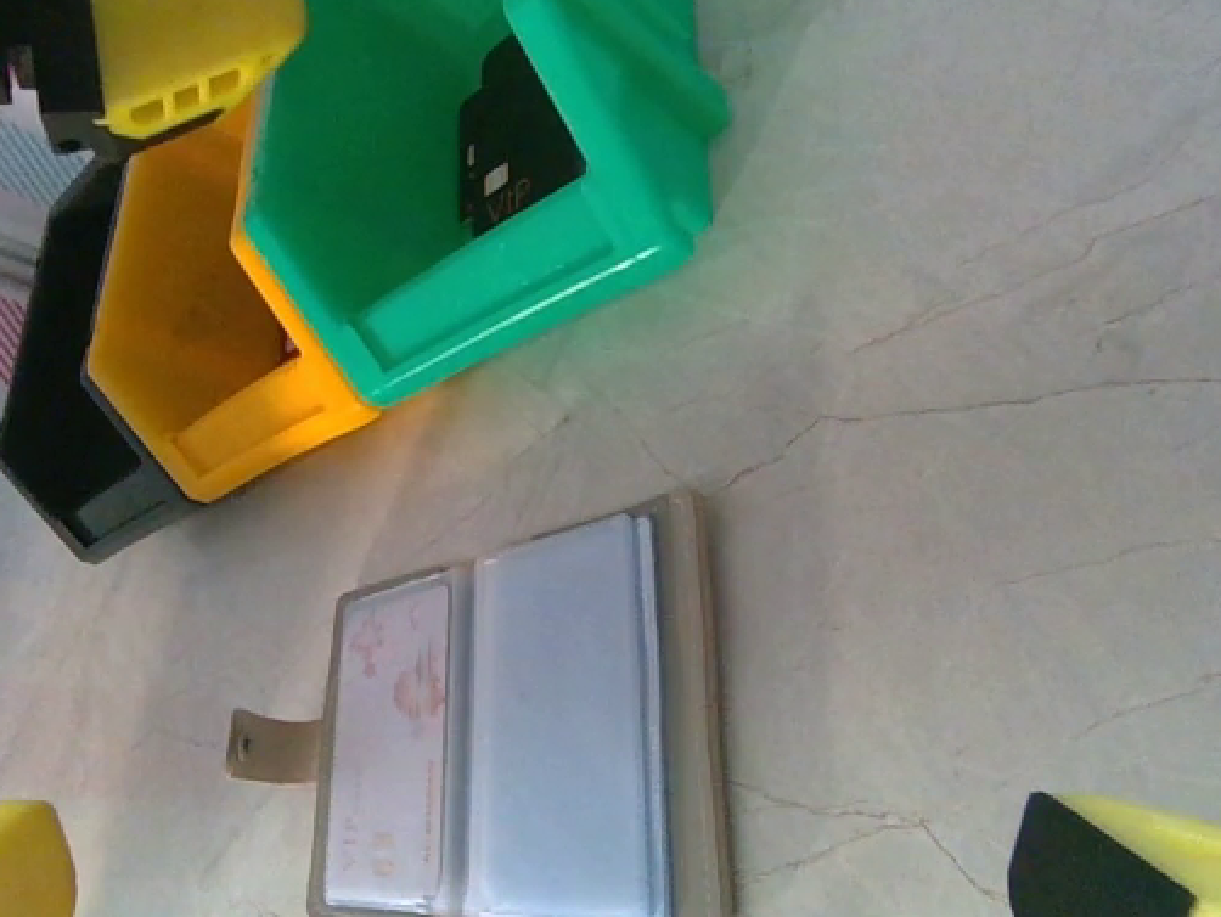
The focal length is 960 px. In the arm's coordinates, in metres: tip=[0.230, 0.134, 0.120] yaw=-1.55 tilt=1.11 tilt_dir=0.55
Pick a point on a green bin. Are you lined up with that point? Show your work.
Green bin: pixel (380, 108)
Where the gripper would land if lowered straight down: (1000, 873)
Offset right in the picture ~ -0.131 m
Offset up in the picture ~ 0.239 m
Picture right, in the arm's axes = (cos(yaw), sin(yaw)) = (cos(-1.55), sin(-1.55)) = (0.021, -1.000)
Picture up, in the arm's axes = (-sin(yaw), cos(yaw)) = (1.000, 0.021)
Move = offset right * picture right + offset up * picture up = -0.131 * (0.021, -1.000) + 0.239 * (1.000, 0.021) = (0.236, 0.136) m
Target = tip + move = (0.230, 0.134) + (0.236, 0.136) = (0.466, 0.270) m
Length of the move = sqrt(0.236**2 + 0.136**2) = 0.272 m
Lined up (within 0.02 m)? 0.272 >= 0.02, so no
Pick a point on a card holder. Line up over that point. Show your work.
Card holder: pixel (514, 740)
Where the gripper would land if lowered straight down: (1000, 873)
Offset right in the picture ~ -0.112 m
Offset up in the picture ~ 0.035 m
Picture right, in the arm's axes = (cos(yaw), sin(yaw)) = (cos(-1.55), sin(-1.55)) = (0.021, -1.000)
Picture up, in the arm's axes = (-sin(yaw), cos(yaw)) = (1.000, 0.021)
Move = offset right * picture right + offset up * picture up = -0.112 * (0.021, -1.000) + 0.035 * (1.000, 0.021) = (0.033, 0.113) m
Target = tip + move = (0.230, 0.134) + (0.033, 0.113) = (0.263, 0.247) m
Length of the move = sqrt(0.033**2 + 0.113**2) = 0.118 m
Lined up before the move (within 0.02 m)? 0.118 >= 0.02, so no
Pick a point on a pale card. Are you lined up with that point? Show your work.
Pale card: pixel (387, 740)
Where the gripper would land if lowered straight down: (1000, 873)
Offset right in the picture ~ -0.168 m
Offset up in the picture ~ 0.043 m
Picture right, in the arm's axes = (cos(yaw), sin(yaw)) = (cos(-1.55), sin(-1.55)) = (0.021, -1.000)
Picture up, in the arm's axes = (-sin(yaw), cos(yaw)) = (1.000, 0.021)
Move = offset right * picture right + offset up * picture up = -0.168 * (0.021, -1.000) + 0.043 * (1.000, 0.021) = (0.039, 0.169) m
Target = tip + move = (0.230, 0.134) + (0.039, 0.169) = (0.269, 0.303) m
Length of the move = sqrt(0.039**2 + 0.169**2) = 0.173 m
Lined up (within 0.02 m)? 0.173 >= 0.02, so no
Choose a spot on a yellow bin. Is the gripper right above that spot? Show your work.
Yellow bin: pixel (210, 339)
Where the gripper would land if lowered straight down: (1000, 873)
Offset right in the picture ~ -0.250 m
Offset up in the picture ~ 0.207 m
Picture right, in the arm's axes = (cos(yaw), sin(yaw)) = (cos(-1.55), sin(-1.55)) = (0.021, -1.000)
Picture up, in the arm's axes = (-sin(yaw), cos(yaw)) = (1.000, 0.021)
Move = offset right * picture right + offset up * picture up = -0.250 * (0.021, -1.000) + 0.207 * (1.000, 0.021) = (0.202, 0.254) m
Target = tip + move = (0.230, 0.134) + (0.202, 0.254) = (0.432, 0.388) m
Length of the move = sqrt(0.202**2 + 0.254**2) = 0.325 m
Lined up (within 0.02 m)? 0.325 >= 0.02, so no
